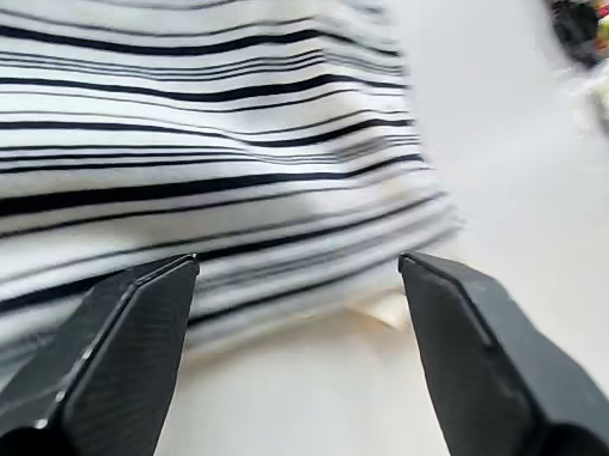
Query: What's the camera's distance to pixel (47, 46) (metres)?
Result: Roughly 0.104 m.
Query: What's the depth to pixel (190, 178) (metres)?
Result: Roughly 0.105 m.
Query: Where along the depth axis is pixel (217, 298), counting from the camera (metres)?
Result: Roughly 0.105 m.
Query: Camera distance of pixel (231, 91) (metres)?
Result: Roughly 0.136 m.
Query: Can you tell how far pixel (347, 150) is from the camera (metres)?
Result: Roughly 0.158 m.
